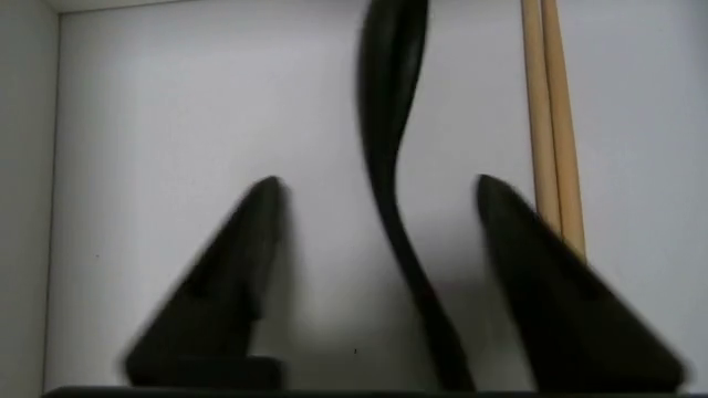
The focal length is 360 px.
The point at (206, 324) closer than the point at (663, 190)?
yes
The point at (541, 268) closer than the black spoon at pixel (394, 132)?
yes
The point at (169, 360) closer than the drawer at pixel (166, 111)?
yes
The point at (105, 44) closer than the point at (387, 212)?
no
